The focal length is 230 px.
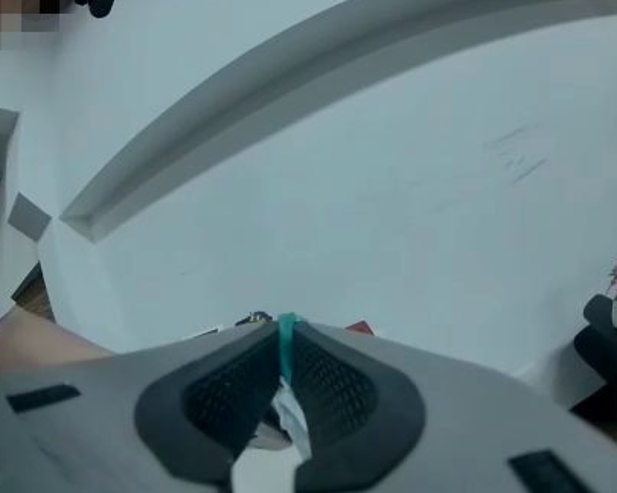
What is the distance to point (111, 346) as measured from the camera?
0.834 m

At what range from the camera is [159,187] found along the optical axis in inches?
28.35

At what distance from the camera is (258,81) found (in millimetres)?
544

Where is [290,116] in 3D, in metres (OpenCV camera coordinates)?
(-0.046, -0.363, 0.576)

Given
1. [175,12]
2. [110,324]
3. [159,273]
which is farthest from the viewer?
[110,324]

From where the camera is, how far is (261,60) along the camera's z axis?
0.461m

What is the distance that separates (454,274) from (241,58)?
755 millimetres

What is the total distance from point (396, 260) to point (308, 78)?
55.6 centimetres

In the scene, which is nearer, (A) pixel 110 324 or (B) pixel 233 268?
(B) pixel 233 268

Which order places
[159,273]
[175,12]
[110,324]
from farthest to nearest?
1. [110,324]
2. [159,273]
3. [175,12]

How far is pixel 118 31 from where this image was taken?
1.638ft

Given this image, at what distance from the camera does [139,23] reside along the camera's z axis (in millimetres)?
471

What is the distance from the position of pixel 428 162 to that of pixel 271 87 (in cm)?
48.9

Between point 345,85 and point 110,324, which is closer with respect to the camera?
point 345,85

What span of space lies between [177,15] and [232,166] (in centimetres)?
55.4

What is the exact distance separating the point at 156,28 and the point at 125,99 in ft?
0.912

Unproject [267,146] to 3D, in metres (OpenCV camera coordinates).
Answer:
(-0.115, -0.282, 0.605)

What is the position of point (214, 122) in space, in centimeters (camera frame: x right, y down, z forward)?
(-30.3, -39.5, 63.1)

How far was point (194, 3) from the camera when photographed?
416mm

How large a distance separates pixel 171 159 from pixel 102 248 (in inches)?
24.55

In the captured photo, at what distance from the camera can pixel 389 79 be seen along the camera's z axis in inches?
19.70

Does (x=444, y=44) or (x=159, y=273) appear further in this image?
(x=159, y=273)

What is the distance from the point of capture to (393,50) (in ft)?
1.574
